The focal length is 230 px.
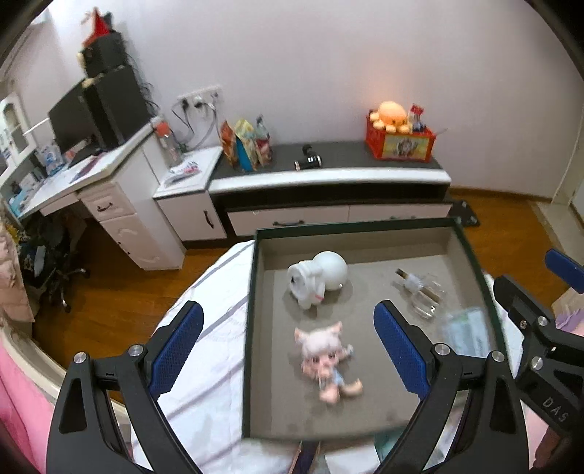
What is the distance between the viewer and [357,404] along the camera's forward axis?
0.180m

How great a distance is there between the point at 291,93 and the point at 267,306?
1.047 metres

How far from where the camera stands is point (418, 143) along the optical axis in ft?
2.929

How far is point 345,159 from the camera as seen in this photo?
0.997m

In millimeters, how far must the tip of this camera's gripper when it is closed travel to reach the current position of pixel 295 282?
120

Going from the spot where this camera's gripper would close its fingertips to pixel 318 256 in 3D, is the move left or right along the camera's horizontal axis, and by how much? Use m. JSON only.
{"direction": "right", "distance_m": 0.037}

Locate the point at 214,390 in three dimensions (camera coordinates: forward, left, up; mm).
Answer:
(204, 81, -170)

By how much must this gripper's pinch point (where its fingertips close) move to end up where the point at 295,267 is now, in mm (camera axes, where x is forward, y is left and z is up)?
(109, -9, 6)

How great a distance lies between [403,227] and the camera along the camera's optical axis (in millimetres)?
268

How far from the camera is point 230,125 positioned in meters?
1.043

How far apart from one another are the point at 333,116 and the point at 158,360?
1.218m

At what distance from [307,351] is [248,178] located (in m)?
0.891

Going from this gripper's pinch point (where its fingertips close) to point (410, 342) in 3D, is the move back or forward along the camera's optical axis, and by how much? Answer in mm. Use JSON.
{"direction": "back", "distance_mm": 58}

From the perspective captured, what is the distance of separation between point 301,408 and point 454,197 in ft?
5.733

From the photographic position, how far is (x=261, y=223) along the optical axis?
1114mm

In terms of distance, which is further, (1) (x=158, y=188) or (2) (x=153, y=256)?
(2) (x=153, y=256)

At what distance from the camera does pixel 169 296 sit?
1096 mm

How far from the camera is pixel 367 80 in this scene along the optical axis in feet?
2.800

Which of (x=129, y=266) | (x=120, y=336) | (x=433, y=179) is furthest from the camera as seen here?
(x=129, y=266)

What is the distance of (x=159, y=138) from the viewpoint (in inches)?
37.61

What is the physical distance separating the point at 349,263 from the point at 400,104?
3.678 ft

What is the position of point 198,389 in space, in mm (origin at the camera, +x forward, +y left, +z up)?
(203, 101, -173)

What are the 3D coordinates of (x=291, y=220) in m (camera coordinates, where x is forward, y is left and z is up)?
(1.093, -0.025, 0.096)

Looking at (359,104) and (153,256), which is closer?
(359,104)

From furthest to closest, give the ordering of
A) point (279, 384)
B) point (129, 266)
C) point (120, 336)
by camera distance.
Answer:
point (129, 266)
point (120, 336)
point (279, 384)

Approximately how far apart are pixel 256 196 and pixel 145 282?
870 mm

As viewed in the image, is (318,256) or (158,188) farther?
(158,188)
